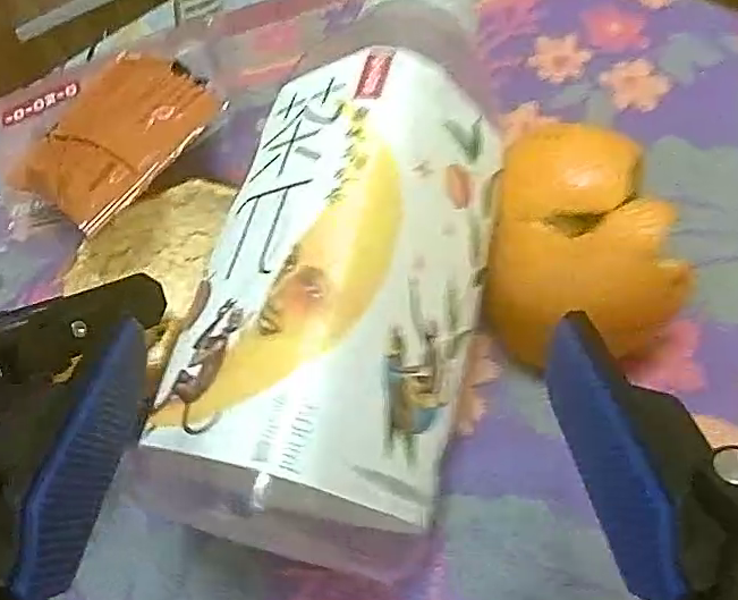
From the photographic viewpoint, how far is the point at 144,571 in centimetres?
19.6

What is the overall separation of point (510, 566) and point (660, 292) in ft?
0.262

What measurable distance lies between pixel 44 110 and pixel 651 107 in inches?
10.95

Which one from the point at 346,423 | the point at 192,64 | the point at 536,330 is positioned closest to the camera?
the point at 346,423

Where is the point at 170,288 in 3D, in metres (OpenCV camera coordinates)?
(-0.063, -0.002, 0.217)

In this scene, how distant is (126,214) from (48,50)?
0.816 feet

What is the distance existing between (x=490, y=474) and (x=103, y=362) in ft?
0.398

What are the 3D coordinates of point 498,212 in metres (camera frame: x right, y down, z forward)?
(0.037, -0.024, 0.196)

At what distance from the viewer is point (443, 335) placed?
0.165m

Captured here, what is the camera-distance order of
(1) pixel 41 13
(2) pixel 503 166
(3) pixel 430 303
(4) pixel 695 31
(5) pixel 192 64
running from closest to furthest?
1. (3) pixel 430 303
2. (2) pixel 503 166
3. (4) pixel 695 31
4. (5) pixel 192 64
5. (1) pixel 41 13

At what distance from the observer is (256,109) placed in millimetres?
302

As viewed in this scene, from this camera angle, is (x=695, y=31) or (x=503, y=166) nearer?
(x=503, y=166)

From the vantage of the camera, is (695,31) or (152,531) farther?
(695,31)

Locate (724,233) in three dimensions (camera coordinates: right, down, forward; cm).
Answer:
(11.4, -1.7, 20.3)

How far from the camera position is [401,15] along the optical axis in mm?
196

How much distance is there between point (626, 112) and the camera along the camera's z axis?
0.791ft

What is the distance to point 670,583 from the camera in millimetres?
70

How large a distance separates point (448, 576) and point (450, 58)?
0.142 metres

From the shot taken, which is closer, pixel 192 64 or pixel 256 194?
pixel 256 194

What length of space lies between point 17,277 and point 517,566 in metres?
0.236

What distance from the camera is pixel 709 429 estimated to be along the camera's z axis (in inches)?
6.85

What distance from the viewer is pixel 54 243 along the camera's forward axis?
0.953 feet

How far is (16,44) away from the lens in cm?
39.5
